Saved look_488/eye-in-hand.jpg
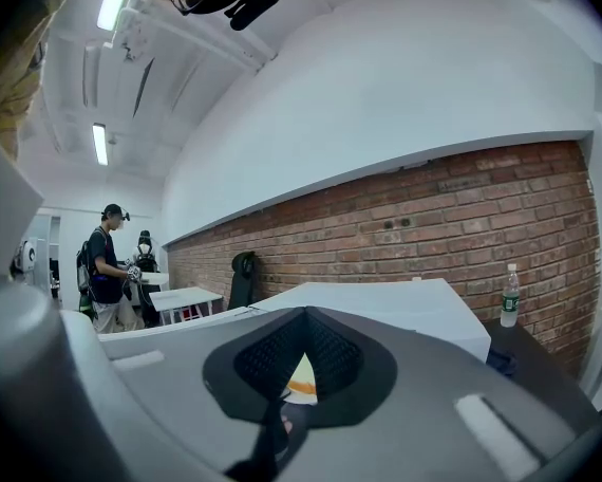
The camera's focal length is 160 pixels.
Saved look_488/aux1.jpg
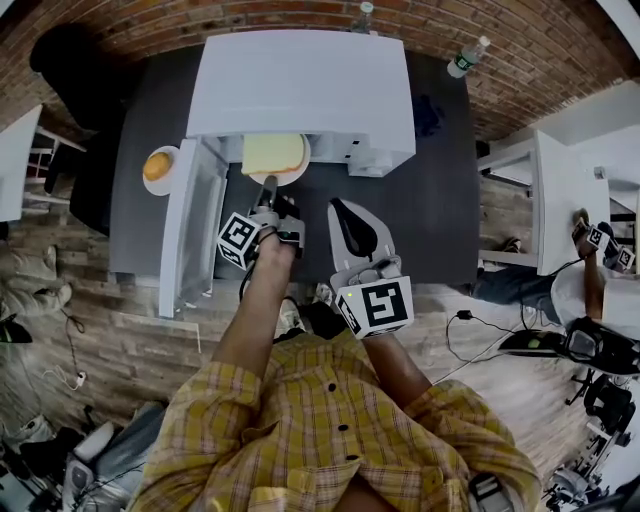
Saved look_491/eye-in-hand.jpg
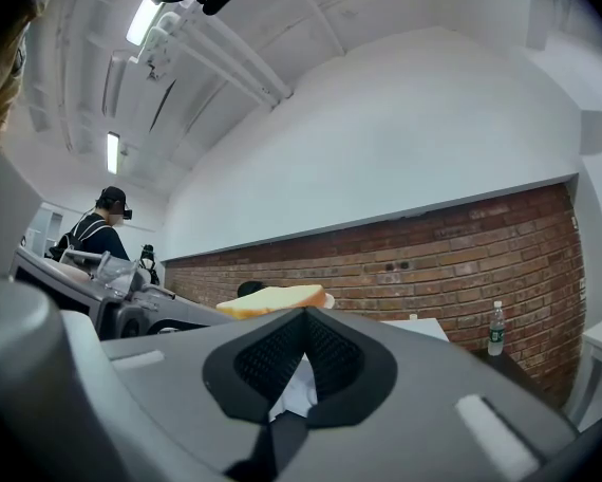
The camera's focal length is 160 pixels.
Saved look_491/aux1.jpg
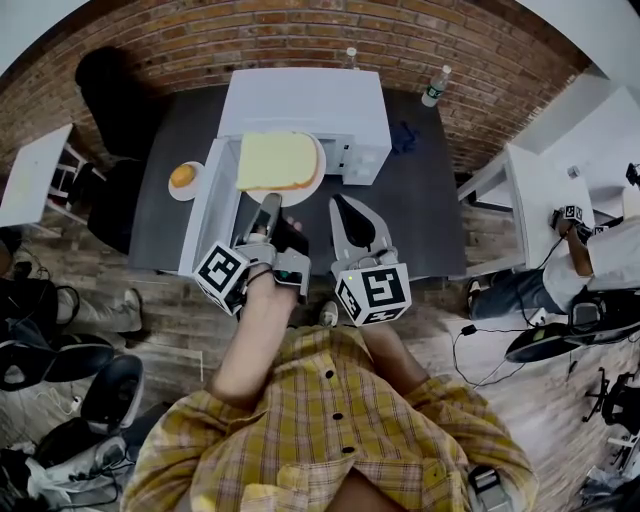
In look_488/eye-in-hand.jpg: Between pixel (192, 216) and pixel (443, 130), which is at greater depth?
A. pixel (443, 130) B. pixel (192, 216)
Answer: B
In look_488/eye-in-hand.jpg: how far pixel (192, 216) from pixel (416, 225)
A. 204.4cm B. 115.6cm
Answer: A
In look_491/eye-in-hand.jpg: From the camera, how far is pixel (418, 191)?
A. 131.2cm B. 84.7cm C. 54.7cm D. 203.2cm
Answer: C
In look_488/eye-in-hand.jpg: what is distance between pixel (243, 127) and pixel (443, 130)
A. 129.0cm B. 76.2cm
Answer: A
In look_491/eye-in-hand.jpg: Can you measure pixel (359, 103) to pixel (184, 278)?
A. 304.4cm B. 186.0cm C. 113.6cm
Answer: A
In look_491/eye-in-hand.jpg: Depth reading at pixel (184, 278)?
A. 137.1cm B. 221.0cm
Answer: B
